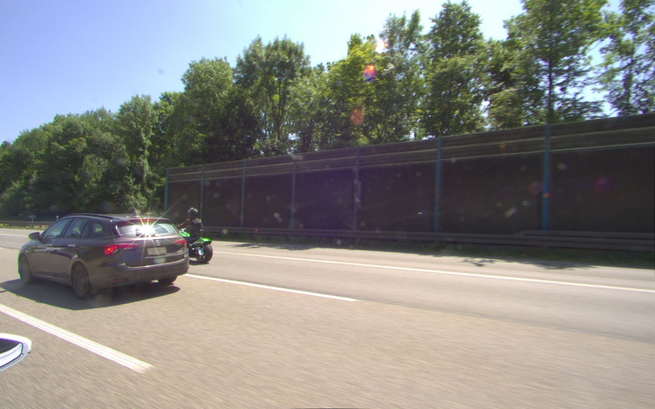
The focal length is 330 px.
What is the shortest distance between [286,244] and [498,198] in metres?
9.72

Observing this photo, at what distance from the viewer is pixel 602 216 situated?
38.2 ft

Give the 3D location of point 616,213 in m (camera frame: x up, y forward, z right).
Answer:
(-0.09, 11.47, 9.89)

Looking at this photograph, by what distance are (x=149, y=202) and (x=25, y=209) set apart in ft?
83.3

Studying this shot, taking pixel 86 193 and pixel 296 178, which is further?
pixel 86 193

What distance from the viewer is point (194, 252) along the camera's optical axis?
21.6 ft

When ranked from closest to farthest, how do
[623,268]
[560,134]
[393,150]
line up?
[623,268] → [560,134] → [393,150]

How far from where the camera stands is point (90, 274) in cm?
587

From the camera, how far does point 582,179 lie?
1201 centimetres

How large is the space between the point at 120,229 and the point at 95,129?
56.1 meters

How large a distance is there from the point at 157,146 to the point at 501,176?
55768 mm

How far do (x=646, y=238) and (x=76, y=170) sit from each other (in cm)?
5982

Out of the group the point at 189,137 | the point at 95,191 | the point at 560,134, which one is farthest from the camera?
the point at 95,191

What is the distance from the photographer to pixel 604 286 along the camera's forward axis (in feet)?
23.9

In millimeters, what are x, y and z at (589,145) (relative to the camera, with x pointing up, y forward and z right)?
(2254, 12004, 9366)

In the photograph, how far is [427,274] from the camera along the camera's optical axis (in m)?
8.65

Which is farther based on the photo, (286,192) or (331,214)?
(286,192)

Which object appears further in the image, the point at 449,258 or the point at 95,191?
the point at 95,191

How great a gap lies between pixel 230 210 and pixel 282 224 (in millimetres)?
4397

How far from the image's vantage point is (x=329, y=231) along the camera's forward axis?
15982 millimetres

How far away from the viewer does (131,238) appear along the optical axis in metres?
5.61

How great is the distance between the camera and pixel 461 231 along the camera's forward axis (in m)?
14.1

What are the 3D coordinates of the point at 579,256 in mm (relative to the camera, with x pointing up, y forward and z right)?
(-1539, 11794, 8852)
